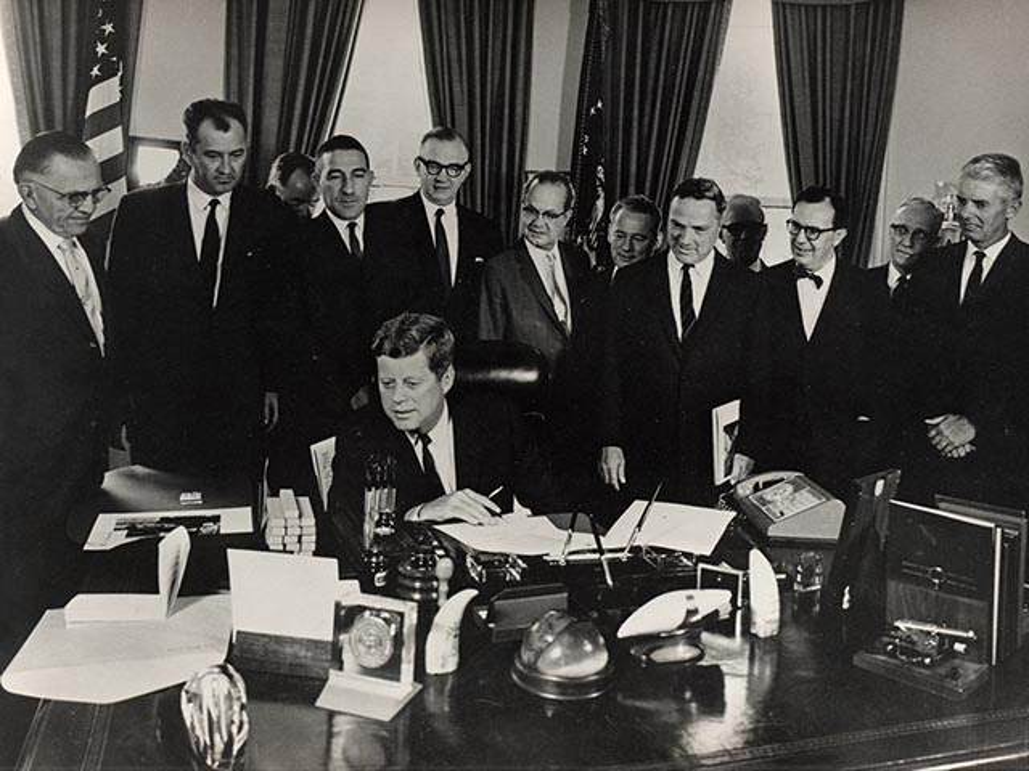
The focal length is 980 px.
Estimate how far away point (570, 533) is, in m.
1.939
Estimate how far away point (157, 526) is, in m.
2.121
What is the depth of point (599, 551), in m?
1.852
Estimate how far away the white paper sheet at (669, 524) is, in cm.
211.1
